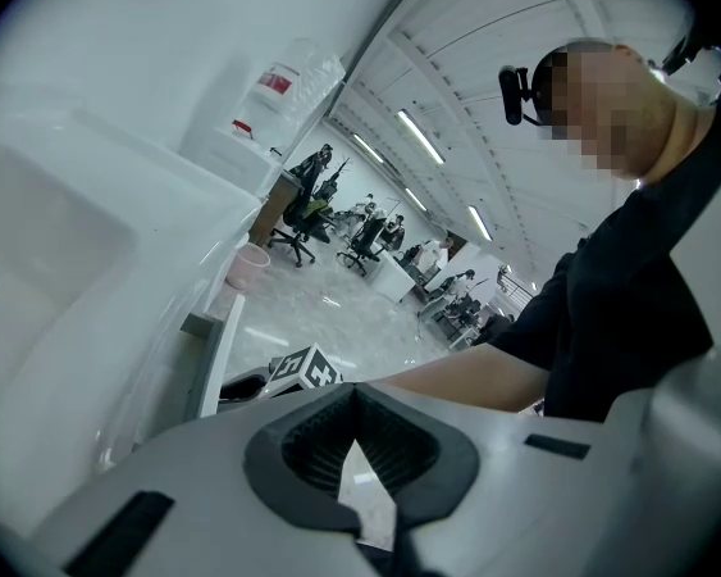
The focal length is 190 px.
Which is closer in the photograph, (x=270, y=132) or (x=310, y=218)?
(x=270, y=132)

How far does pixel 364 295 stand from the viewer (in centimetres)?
298.7

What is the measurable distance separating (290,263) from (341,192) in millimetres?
3529

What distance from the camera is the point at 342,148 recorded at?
439.9cm

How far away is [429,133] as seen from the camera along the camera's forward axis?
3031 mm

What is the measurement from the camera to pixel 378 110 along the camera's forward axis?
3.084 m

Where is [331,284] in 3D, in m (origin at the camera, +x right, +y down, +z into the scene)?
(-0.379, -0.058, 2.480)

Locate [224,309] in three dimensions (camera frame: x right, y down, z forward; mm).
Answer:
(-829, 130, 1037)

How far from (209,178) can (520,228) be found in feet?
15.482

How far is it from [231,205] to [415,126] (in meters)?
3.634

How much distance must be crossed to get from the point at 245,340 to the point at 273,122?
1.082m

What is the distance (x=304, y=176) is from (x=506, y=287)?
17.381 ft

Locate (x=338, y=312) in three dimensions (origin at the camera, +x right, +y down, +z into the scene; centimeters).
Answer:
(-23.1, 25.2, 204.2)

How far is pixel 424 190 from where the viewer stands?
5009mm

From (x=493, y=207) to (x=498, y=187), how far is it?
118.2cm

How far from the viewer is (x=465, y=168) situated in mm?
3225

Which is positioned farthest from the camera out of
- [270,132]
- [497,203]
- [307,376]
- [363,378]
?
[497,203]

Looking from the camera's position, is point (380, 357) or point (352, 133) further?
point (352, 133)

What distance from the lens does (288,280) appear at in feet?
6.050

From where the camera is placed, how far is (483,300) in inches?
179.40

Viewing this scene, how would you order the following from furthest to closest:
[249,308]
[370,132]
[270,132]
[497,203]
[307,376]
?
1. [370,132]
2. [497,203]
3. [249,308]
4. [270,132]
5. [307,376]

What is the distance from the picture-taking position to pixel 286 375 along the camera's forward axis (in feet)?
0.704
